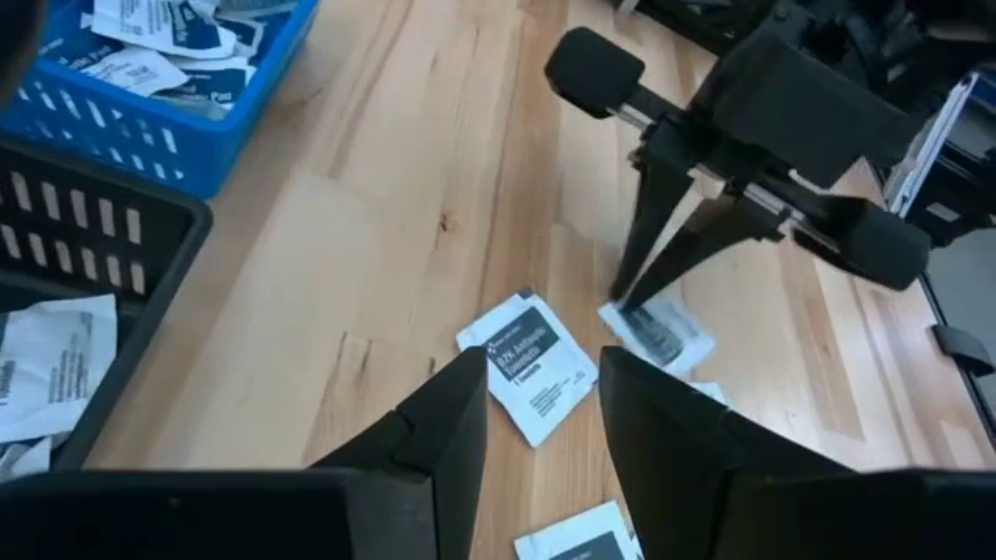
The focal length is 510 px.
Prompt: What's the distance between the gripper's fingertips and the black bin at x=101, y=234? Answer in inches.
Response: My estimate: 5.4 inches.

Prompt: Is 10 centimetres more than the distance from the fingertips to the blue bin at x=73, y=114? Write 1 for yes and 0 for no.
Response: 0

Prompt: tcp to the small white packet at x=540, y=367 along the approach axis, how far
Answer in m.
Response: Still 0.103 metres.

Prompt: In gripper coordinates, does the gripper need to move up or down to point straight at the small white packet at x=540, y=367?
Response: It's down.

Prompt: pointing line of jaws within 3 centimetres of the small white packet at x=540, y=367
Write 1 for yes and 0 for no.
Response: 0

